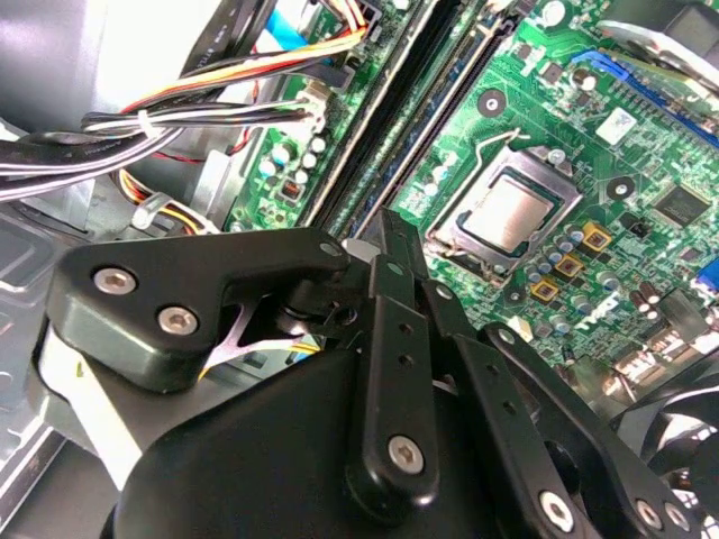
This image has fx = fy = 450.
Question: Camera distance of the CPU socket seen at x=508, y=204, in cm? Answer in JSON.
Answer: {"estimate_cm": 21.0}

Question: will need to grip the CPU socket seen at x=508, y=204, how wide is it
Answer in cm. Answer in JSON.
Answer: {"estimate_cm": 6.9}

